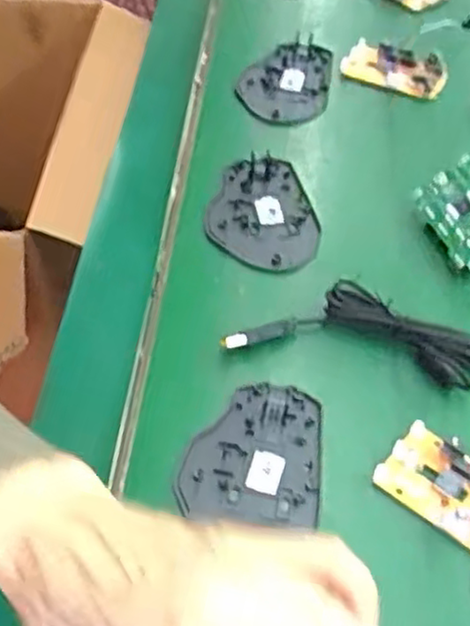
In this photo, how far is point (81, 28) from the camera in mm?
885

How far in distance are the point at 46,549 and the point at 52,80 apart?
848 mm

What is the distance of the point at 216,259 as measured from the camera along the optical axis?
477 millimetres

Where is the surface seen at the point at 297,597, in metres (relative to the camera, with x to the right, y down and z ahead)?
(0.020, 0.093, 0.221)

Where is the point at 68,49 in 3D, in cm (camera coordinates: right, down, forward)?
(-21.2, -32.4, 91.1)

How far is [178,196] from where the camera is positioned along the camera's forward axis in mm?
533

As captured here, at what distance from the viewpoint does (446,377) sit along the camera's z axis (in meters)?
0.405

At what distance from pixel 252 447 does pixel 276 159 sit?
0.247 metres

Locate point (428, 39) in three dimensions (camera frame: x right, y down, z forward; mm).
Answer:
(148, -209, 595)

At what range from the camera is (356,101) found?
0.616 meters

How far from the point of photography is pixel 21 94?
98.4 cm

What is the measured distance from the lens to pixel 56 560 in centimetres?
21.6

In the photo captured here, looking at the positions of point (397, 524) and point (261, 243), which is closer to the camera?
point (397, 524)

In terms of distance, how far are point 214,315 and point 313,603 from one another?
0.240m

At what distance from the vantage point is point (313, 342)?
0.425m

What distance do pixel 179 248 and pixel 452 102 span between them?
0.898 feet

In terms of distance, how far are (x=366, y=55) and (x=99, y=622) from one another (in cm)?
56.1

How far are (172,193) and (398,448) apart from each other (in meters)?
0.266

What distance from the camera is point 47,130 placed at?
3.322 ft
